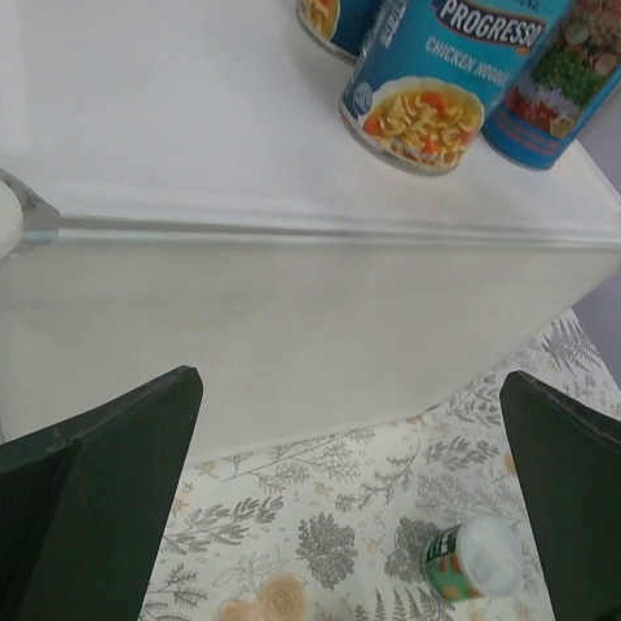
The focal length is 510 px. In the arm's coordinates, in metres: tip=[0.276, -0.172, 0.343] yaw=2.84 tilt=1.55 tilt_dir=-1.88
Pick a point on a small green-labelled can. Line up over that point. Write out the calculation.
Small green-labelled can: pixel (474, 556)
Going straight down, the gripper lands at: (314, 414)
Error right in the picture ≈ 0.244 m
Error up in the picture ≈ 0.030 m (measured parallel to the ground, though from here the point appears below the landing spot)
Picture right, in the arm's axes = (cos(yaw), sin(yaw)) = (cos(2.84), sin(2.84)) = (-0.955, 0.297)
Picture up, in the arm's axes = (-sin(yaw), cos(yaw)) = (-0.297, -0.955)
Move = error right · picture right + error up · picture up = 0.244 · (-0.955, 0.297) + 0.030 · (-0.297, -0.955) = (-0.242, 0.044) m
New position = tip + move = (0.276, -0.172) + (-0.242, 0.044) = (0.034, -0.128) m
Distance to move = √((-0.242)² + 0.044²) = 0.246 m
Lined up to begin with (within 0.02 m)? 0.246 ≥ 0.02, so no
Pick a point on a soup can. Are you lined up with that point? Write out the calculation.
Soup can: pixel (338, 25)
Going straight down, the gripper lands at: (314, 414)
Error right in the picture ≈ -0.004 m
Error up in the picture ≈ 0.273 m
Picture right, in the arm's axes = (cos(yaw), sin(yaw)) = (cos(2.84), sin(2.84)) = (-0.955, 0.297)
Picture up, in the arm's axes = (-sin(yaw), cos(yaw)) = (-0.297, -0.955)
Move = error right · picture right + error up · picture up = -0.004 · (-0.955, 0.297) + 0.273 · (-0.297, -0.955) = (-0.077, -0.262) m
New position = tip + move = (0.276, -0.172) + (-0.077, -0.262) = (0.199, -0.434) m
Distance to move = √((-0.077)² + (-0.262)²) = 0.273 m
Lined up (within 0.02 m)? 0.273 ≥ 0.02, so no
